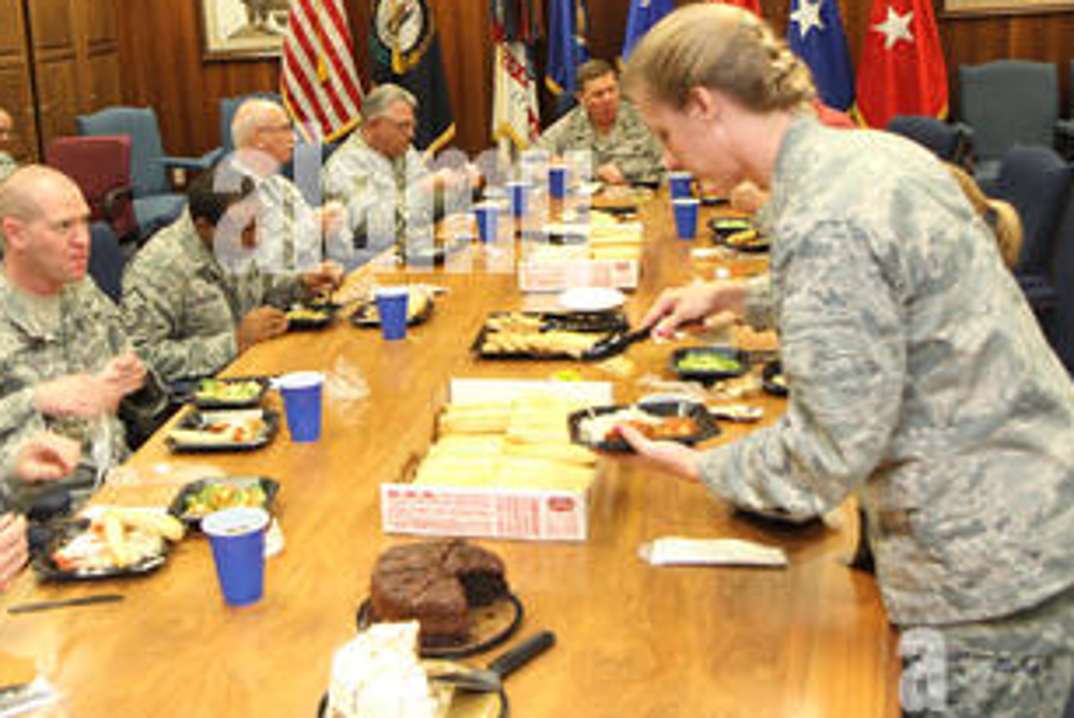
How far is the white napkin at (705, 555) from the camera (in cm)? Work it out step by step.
Edge pixels: (641, 551), (785, 553)
Actual span ≈ 19.9 cm
Span in the image = √((785 − 641)² + (553 − 551)²) = 144 px
Focal length ≈ 1180 px
Depth = focal length × actual span ÷ span in the image = 1180 × 19.9 ÷ 144 = 163.1 cm
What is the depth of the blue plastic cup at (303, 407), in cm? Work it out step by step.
Edge pixels: (300, 371), (301, 443)
Actual span ≈ 13.1 cm
Span in the image = √((301 − 300)² + (443 − 371)²) = 72 px
Depth = focal length × actual span ÷ span in the image = 1180 × 13.1 ÷ 72 = 214.7 cm
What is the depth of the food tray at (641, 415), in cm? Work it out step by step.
Edge pixels: (568, 432), (713, 416)
Actual span ≈ 24.9 cm
Span in the image = √((713 − 568)² + (432 − 416)²) = 146 px
Depth = focal length × actual span ÷ span in the image = 1180 × 24.9 ÷ 146 = 201.2 cm
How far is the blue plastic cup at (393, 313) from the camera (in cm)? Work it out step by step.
Edge pixels: (391, 287), (391, 340)
Actual span ≈ 12.5 cm
Span in the image = 340 − 287 = 53 px
Depth = focal length × actual span ÷ span in the image = 1180 × 12.5 ÷ 53 = 278.3 cm
